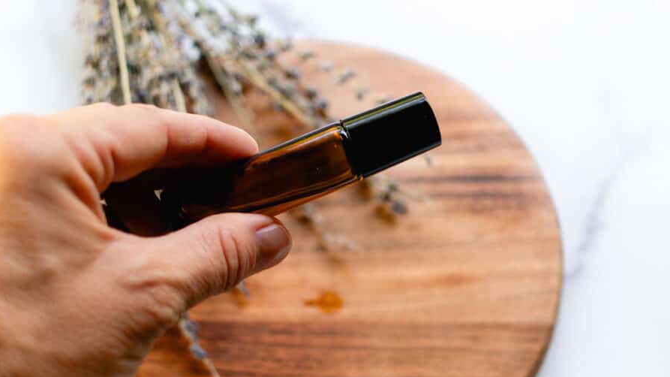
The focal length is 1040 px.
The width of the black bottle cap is 1.4 cm.
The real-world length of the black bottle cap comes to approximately 2.2 cm.
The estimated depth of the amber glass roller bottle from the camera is 24.4 cm.
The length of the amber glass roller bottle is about 8.1 cm.
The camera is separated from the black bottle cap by 23.5 cm.
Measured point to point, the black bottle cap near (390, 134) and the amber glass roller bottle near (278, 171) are 2.8 cm apart.
